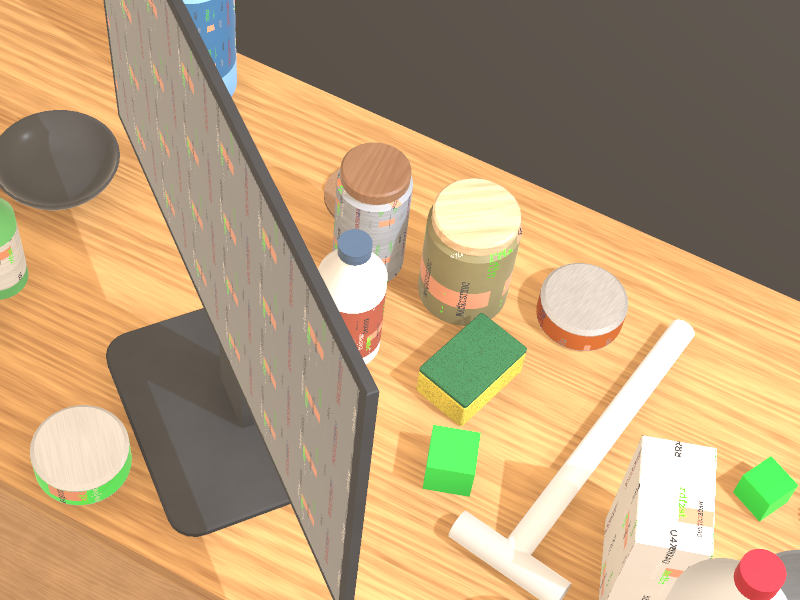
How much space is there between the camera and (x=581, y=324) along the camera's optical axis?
1356 mm

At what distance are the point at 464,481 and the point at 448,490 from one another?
0.082 feet

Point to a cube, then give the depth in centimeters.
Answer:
(765, 488), 127.1 centimeters

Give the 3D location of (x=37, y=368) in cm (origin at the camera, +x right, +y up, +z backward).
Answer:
(-33.5, -6.3, -132.6)

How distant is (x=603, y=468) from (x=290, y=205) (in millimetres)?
414

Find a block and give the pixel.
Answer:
(451, 460)

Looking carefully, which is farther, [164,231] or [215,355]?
[164,231]

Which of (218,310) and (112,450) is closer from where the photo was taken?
(218,310)

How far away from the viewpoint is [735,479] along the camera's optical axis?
1314 millimetres

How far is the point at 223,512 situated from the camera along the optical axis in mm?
1247

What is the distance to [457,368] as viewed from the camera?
1312 millimetres

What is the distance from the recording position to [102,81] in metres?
1.531

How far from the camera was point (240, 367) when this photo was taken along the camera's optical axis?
1151 millimetres

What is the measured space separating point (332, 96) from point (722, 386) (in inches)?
20.27

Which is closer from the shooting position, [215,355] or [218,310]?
[218,310]

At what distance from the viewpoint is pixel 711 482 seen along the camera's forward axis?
1133mm

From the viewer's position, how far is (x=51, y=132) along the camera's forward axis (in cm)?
146.8

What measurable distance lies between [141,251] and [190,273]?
0.189 m

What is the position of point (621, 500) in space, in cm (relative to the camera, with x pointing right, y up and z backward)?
(18.6, -16.8, -120.4)
